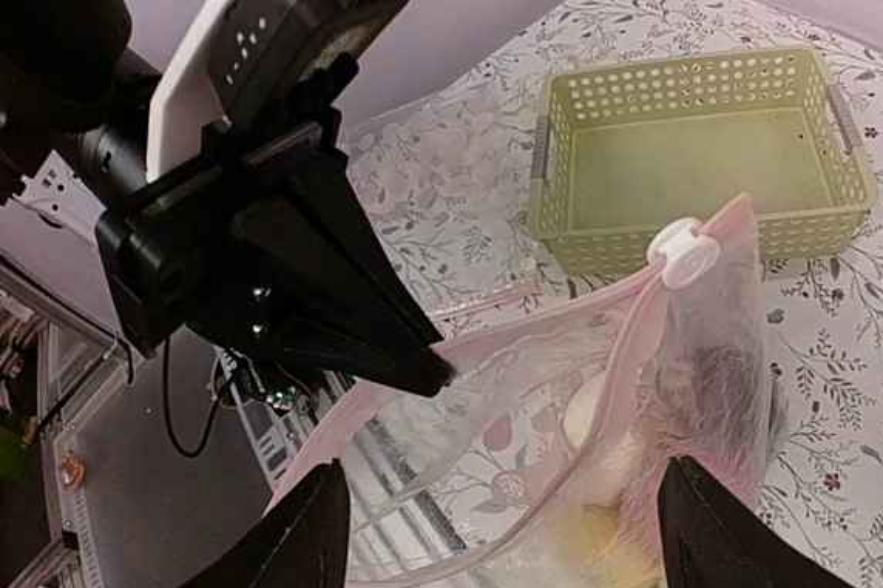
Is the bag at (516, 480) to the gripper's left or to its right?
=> That's right.
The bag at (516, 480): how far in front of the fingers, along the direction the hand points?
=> It's 20.4 cm.
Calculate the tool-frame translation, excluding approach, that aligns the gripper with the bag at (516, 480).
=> Shift 1.7 cm right and 27.3 cm down.
